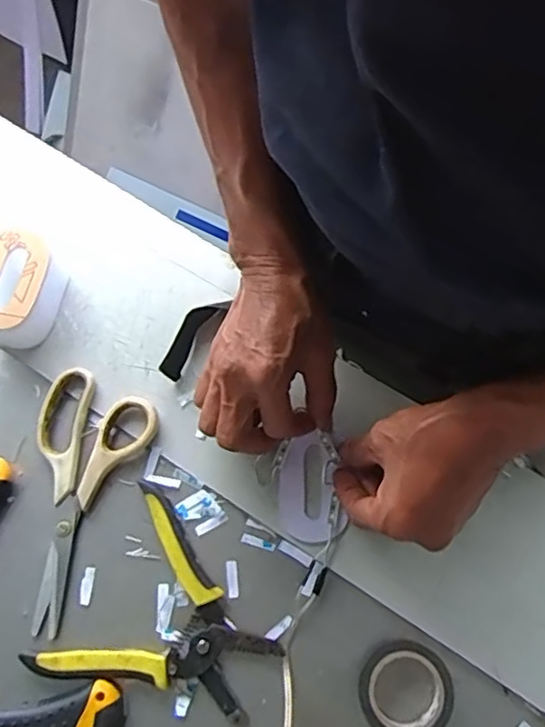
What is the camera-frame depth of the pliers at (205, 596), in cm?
42.7
